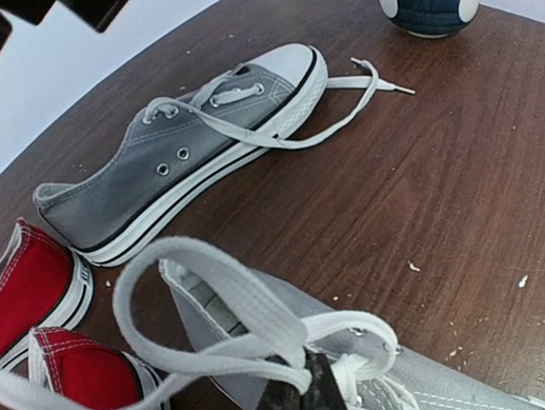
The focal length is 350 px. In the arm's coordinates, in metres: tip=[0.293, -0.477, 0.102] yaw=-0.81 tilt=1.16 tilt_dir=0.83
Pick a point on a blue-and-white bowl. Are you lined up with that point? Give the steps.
Blue-and-white bowl: pixel (430, 0)
Going straight down, the gripper lands at: (302, 369)
Gap right in the image ≈ 0.122 m
Gap up in the image ≈ 0.302 m
Image right, in the arm's axes = (cos(yaw), sin(yaw)) = (cos(-0.81), sin(-0.81)) = (0.689, -0.724)
Image up, in the arm's axes = (-sin(yaw), cos(yaw)) = (0.724, 0.689)
Move = gap right × image right + gap up × image up = 0.122 × (0.689, -0.724) + 0.302 × (0.724, 0.689) = (0.303, 0.120) m
Target = tip + move = (0.293, -0.477) + (0.303, 0.120) = (0.596, -0.357) m
Length of the move = √(0.303² + 0.120²) = 0.326 m
Lined up (within 0.02 m)? 0.326 ≥ 0.02, so no
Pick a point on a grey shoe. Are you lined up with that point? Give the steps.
Grey shoe: pixel (182, 143)
Going straight down, the gripper lands at: (302, 369)
Gap right in the image ≈ -0.085 m
Gap up in the image ≈ 0.149 m
Image right, in the arm's axes = (cos(yaw), sin(yaw)) = (cos(-0.81), sin(-0.81)) = (0.689, -0.724)
Image up, in the arm's axes = (-sin(yaw), cos(yaw)) = (0.724, 0.689)
Move = gap right × image right + gap up × image up = -0.085 × (0.689, -0.724) + 0.149 × (0.724, 0.689) = (0.049, 0.164) m
Target = tip + move = (0.293, -0.477) + (0.049, 0.164) = (0.342, -0.313) m
Length of the move = √(0.049² + 0.164²) = 0.171 m
Lined up (within 0.02 m)? 0.171 ≥ 0.02, so no
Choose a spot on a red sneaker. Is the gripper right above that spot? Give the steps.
Red sneaker: pixel (38, 286)
Going straight down, the gripper lands at: (302, 369)
Gap right in the image ≈ -0.174 m
Gap up in the image ≈ 0.047 m
Image right, in the arm's axes = (cos(yaw), sin(yaw)) = (cos(-0.81), sin(-0.81)) = (0.689, -0.724)
Image up, in the arm's axes = (-sin(yaw), cos(yaw)) = (0.724, 0.689)
Move = gap right × image right + gap up × image up = -0.174 × (0.689, -0.724) + 0.047 × (0.724, 0.689) = (-0.086, 0.158) m
Target = tip + move = (0.293, -0.477) + (-0.086, 0.158) = (0.207, -0.319) m
Length of the move = √((-0.086)² + 0.158²) = 0.180 m
Lined up (within 0.02 m)? 0.180 ≥ 0.02, so no
